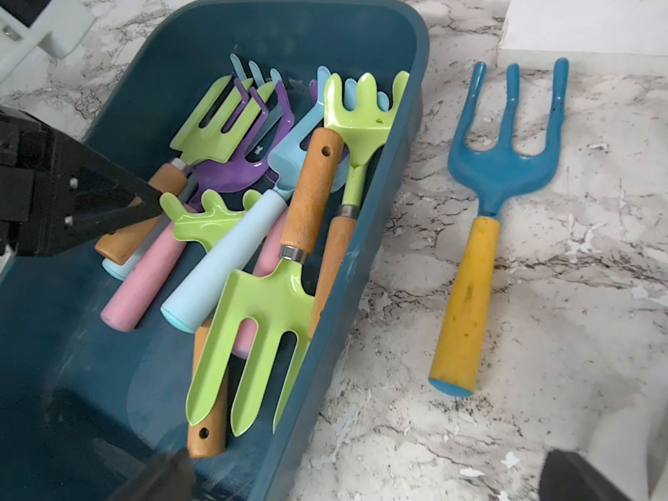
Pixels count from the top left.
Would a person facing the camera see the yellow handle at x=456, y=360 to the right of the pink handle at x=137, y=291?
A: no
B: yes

A

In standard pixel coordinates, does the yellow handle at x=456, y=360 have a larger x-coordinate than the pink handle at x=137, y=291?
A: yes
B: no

A

